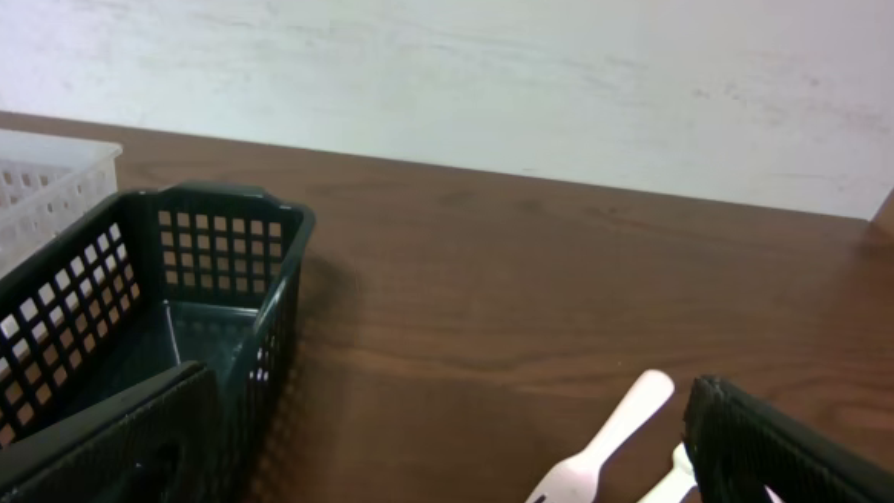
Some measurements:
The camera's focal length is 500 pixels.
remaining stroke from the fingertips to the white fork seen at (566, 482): 117 mm.
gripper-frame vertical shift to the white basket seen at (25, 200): Down: 30 mm.
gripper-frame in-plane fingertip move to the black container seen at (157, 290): Left: 203 mm / down: 111 mm.
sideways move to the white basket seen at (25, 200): Left: 239 mm.
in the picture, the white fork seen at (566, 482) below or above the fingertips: Below.
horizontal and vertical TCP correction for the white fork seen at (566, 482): Right: 64 mm / down: 169 mm.
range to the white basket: 277 mm.
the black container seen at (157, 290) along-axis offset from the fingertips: 219 mm.
